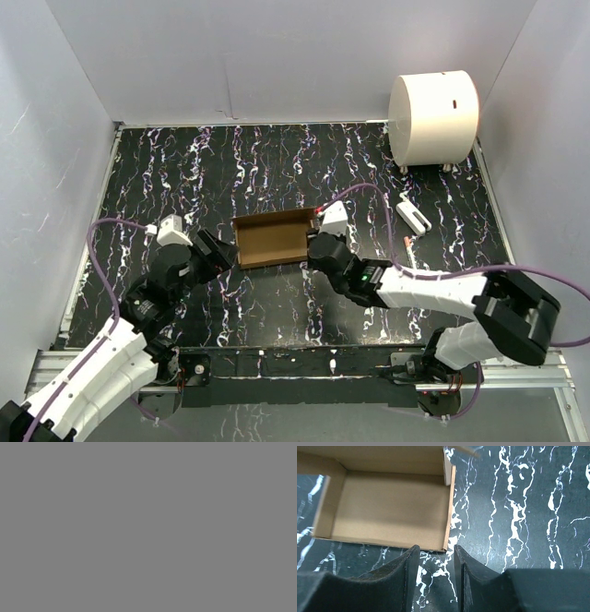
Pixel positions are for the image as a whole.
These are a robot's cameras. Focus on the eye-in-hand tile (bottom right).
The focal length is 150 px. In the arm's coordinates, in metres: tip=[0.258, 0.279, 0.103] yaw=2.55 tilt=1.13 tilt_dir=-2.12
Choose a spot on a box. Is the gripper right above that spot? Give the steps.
Box: pixel (383, 508)
Where the gripper would land: (443, 556)
Offset right in the image ≈ -0.101 m
Offset up in the image ≈ 0.082 m
Image right, in the arm's axes = (cos(yaw), sin(yaw)) = (cos(2.55), sin(2.55)) = (-0.830, 0.558)
Image up, in the arm's axes = (-sin(yaw), cos(yaw)) = (-0.558, -0.830)
Move = offset right × image right + offset up × image up = -0.101 × (-0.830, 0.558) + 0.082 × (-0.558, -0.830) = (0.038, -0.124) m
Target = tip + move = (0.258, 0.279) + (0.038, -0.124) = (0.296, 0.155) m
Distance to move = √(0.038² + (-0.124)²) = 0.130 m
Lined up (within 0.02 m)? 0.130 ≥ 0.02, so no
